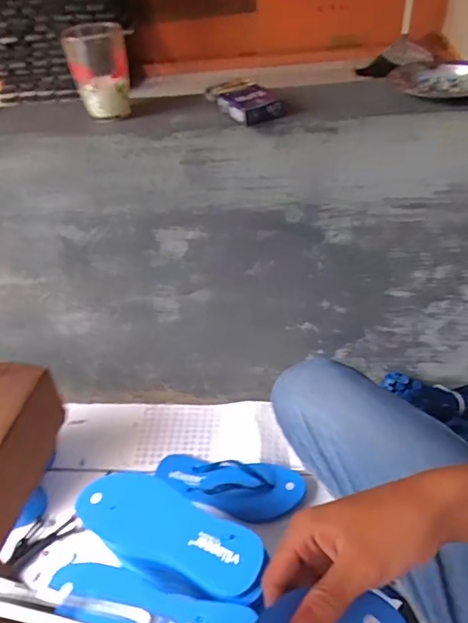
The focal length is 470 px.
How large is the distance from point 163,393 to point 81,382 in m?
0.153

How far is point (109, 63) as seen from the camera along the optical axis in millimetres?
545

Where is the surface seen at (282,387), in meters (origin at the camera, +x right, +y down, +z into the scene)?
(0.060, 0.093, 0.581)

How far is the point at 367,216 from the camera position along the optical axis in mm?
589

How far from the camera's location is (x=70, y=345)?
2.647 feet

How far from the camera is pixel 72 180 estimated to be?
60.2cm

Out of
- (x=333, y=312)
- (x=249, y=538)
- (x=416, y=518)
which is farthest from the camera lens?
(x=333, y=312)

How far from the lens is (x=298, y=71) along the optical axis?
5.893 feet

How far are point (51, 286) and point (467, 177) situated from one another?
0.589 m

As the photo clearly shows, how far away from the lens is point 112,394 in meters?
0.887

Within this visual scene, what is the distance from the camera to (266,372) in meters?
0.812

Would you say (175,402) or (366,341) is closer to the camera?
(366,341)

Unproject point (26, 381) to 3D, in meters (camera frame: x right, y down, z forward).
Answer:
(-0.100, 0.033, 0.227)

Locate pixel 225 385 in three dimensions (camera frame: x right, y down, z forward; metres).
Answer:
(-0.014, 0.133, 0.844)

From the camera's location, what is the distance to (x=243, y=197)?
0.592 meters

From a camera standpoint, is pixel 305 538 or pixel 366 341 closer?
pixel 305 538

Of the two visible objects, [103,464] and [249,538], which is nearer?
[249,538]

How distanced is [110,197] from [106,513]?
1.315 ft

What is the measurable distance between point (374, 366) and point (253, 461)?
254 mm

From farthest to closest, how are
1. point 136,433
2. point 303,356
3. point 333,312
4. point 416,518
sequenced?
point 136,433, point 303,356, point 333,312, point 416,518

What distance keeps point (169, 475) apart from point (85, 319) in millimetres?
289

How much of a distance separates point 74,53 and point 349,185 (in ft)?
1.129

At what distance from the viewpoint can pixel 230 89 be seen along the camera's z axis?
540 millimetres
